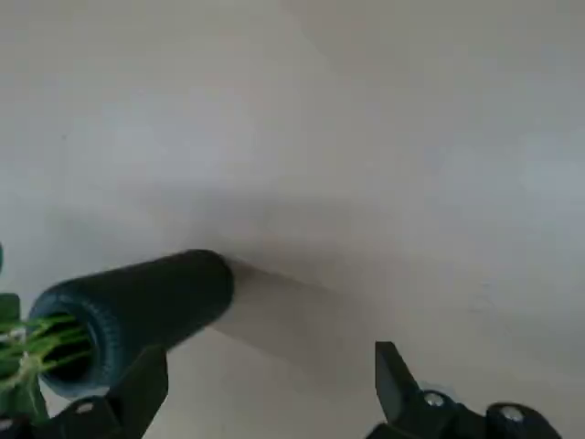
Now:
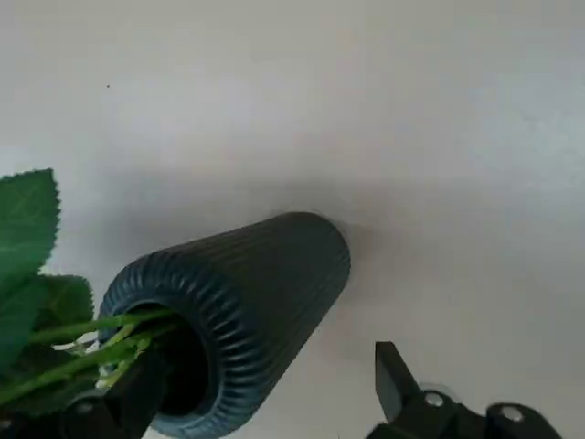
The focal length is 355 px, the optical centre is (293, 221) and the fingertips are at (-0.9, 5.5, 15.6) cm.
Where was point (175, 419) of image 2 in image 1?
[71, 384]
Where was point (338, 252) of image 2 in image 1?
[220, 289]
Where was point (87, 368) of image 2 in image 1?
[14, 353]
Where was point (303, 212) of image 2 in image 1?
[202, 250]
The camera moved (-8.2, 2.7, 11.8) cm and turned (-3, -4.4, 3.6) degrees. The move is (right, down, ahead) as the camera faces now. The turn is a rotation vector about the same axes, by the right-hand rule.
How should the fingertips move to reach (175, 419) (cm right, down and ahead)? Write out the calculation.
Match in image 1: (71, 384)
Lens distortion: small
Without the rotation = (71, 384) rotated by (3, 4.4, -3.6) degrees = (121, 368)
Disparity in x = 121 - 175 = -54 px
Pixels from centre = 121 - 293 = -172 px
Depth = (focal length × move right - pixels from centre × move ahead) / disparity = (355 × (-8.2) - (-172) × 11.8) / (-54) = (-2911 - (-2029.6)) / (-54) = -881.4 / (-54) = 16.3 cm
Right of the camera = (x - centre x) × depth / focal length = (175 - 293) × 16.3 / 355 = -5.4 cm
Down from the camera = (y - centre y) × depth / focal length = (419 - 221) × 16.3 / 355 = 9.1 cm
Offset = (right, down, depth) - fingertips = (-5.4, 9.1, 16.3) - (-0.9, 5.5, 15.6) = (-4.5, 3.6, 0.7) cm
Would the fingertips close on that exact spot? no
